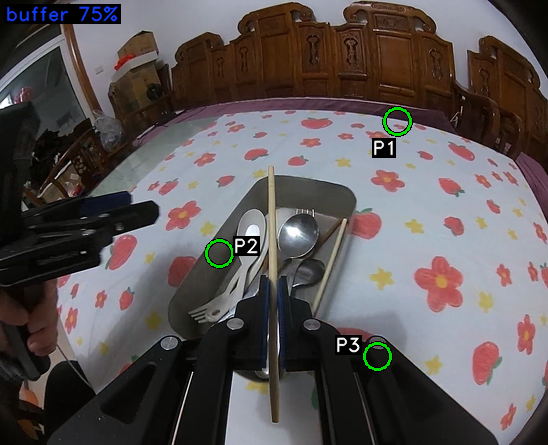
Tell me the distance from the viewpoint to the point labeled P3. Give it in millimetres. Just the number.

57

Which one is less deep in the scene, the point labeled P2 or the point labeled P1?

point labeled P2

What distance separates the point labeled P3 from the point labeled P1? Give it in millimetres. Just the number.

596

